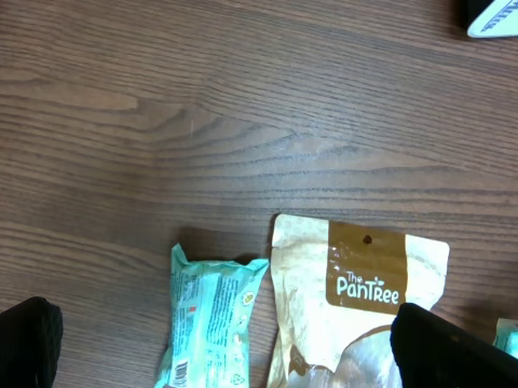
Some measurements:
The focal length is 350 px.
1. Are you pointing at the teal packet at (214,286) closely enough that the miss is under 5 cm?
No
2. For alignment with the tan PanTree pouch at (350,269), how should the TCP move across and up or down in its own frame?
9.9 cm to the right, 10.1 cm down
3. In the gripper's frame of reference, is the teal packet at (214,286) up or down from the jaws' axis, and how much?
10.7 cm down
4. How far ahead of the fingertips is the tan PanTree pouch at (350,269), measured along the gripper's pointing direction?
Approx. 14.9 cm
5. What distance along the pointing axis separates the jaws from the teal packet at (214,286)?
Approx. 13.8 cm
